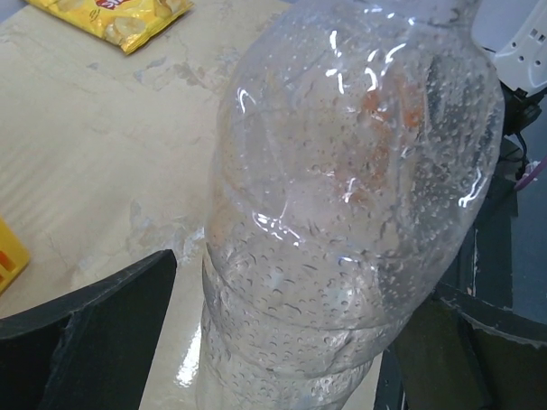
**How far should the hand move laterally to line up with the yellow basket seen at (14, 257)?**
Left: 27.1 cm.

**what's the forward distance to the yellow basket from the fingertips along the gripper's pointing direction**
11.1 cm.

